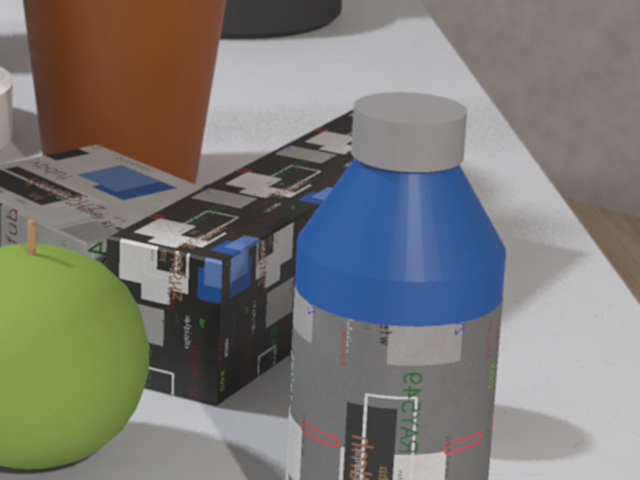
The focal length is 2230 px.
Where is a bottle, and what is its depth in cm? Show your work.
Position in the image: (397, 307)
Edge pixels: (295, 283), (502, 293)
Apparent span = √((502 - 295)² + (293 - 283)²) = 207 px
Physical span ≈ 5.5 cm
Depth = focal length × physical span / apparent span = 2230 × 5.5 / 207 = 59.3 cm
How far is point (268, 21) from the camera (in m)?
1.15
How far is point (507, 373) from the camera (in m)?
0.75
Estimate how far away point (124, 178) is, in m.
0.83
